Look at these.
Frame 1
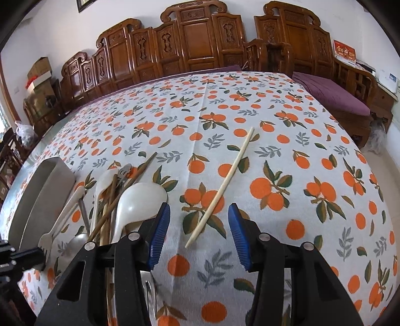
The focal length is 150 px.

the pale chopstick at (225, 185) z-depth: 17.0 cm
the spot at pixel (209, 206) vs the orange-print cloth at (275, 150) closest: the spot at pixel (209, 206)
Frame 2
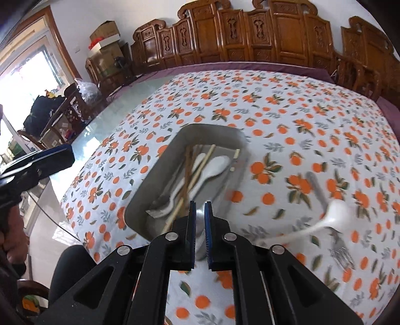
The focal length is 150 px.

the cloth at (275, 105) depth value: 35.0 cm
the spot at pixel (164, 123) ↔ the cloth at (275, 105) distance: 31.1 cm
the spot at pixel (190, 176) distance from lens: 26.5 cm
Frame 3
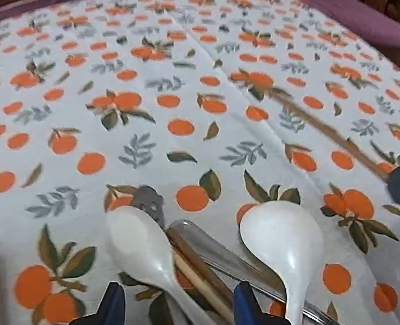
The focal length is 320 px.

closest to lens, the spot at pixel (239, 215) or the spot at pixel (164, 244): the spot at pixel (164, 244)
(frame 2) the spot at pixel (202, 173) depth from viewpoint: 25.5 cm
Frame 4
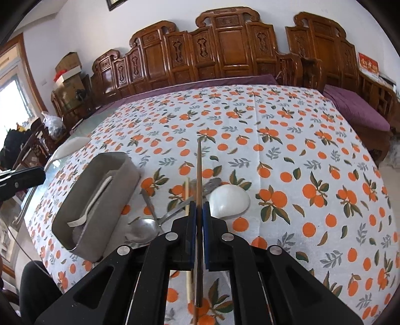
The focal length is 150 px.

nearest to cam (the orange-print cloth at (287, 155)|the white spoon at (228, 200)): the white spoon
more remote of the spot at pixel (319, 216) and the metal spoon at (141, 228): the metal spoon at (141, 228)
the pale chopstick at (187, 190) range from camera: 24.3 cm
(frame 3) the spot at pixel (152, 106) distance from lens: 27.5 cm
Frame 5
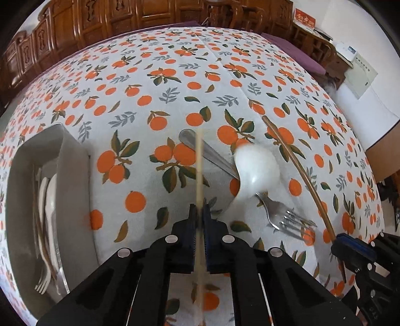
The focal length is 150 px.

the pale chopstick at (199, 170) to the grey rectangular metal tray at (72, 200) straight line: 12.4 cm
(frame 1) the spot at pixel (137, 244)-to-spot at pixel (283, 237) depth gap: 4.4 cm
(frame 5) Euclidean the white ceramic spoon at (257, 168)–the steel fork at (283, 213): 5.8 cm
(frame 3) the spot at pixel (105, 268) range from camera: 16.9 cm
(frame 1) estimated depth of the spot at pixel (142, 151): 23.7 cm
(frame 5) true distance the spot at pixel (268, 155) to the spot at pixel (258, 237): 8.1 cm
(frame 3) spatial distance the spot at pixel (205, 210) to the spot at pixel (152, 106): 11.7 cm
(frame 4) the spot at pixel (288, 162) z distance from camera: 23.9 cm
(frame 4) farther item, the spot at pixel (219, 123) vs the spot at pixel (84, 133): the spot at pixel (84, 133)
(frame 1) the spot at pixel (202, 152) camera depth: 21.0 cm
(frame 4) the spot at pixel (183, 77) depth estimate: 117.0 cm
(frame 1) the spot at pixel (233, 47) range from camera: 86.0 cm
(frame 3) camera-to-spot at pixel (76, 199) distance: 20.2 cm
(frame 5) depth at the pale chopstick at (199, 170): 15.0 cm
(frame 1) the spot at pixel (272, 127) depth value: 22.7 cm
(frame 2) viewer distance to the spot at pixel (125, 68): 141.3 cm
